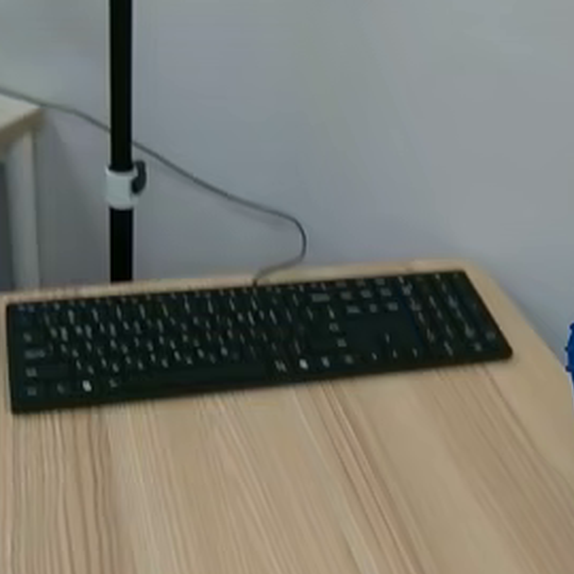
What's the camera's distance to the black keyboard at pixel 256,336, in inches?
That's 26.9 inches.
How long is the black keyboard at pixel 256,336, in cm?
Around 40.7 centimeters, longest side.
